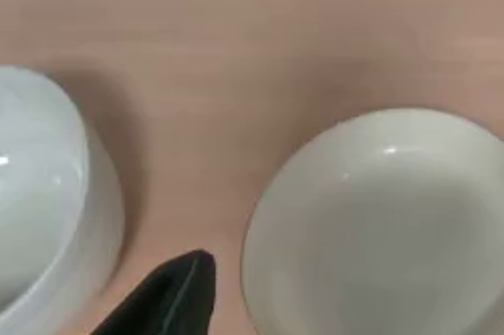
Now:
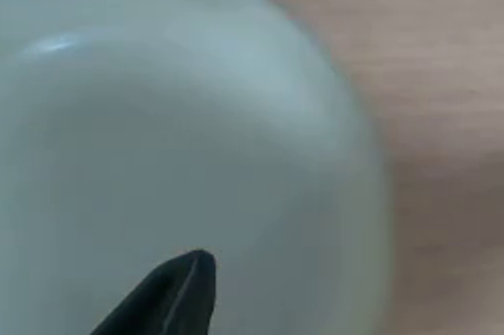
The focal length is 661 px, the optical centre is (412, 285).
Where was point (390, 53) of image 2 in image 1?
out of view
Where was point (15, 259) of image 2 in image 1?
[329, 260]
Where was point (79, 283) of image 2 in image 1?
[360, 278]
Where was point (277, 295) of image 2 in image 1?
[471, 299]
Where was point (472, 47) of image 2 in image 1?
out of view
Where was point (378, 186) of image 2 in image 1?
out of view
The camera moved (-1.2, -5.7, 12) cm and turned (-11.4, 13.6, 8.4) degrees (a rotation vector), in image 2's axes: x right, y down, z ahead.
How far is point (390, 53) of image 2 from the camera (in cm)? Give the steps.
Match in image 1: out of view, so can't triangulate
Estimated depth ≈ 19.4 cm
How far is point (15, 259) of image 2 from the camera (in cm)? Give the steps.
Match in image 1: (329, 260)
Lens distortion: small
Without the rotation = (329, 260) rotated by (11.4, -13.6, -8.4) degrees = (144, 145)
Parallax in x = 144 − 15 = 129 px
Pixels from centre = 144 − 412 = -268 px
Depth = (focal length × move right − pixels from centre × move ahead) / parallax = (661 × (-1.2) − (-268) × 12) / 129 = (-793.2 − (-3216)) / 129 = 2422.8 / 129 = 18.8 cm
